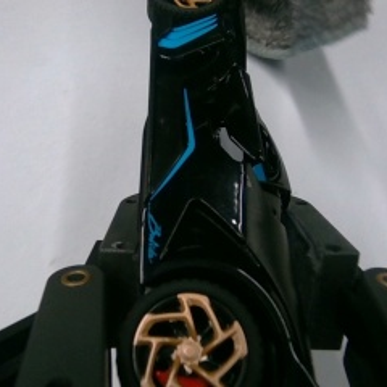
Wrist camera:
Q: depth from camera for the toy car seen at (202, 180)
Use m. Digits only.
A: 0.076
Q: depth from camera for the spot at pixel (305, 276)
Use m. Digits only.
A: 0.078
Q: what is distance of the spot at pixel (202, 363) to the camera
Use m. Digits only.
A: 0.061
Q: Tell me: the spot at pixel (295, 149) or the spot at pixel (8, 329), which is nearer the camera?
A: spot at pixel (8, 329)
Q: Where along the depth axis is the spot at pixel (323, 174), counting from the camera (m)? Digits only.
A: 0.159
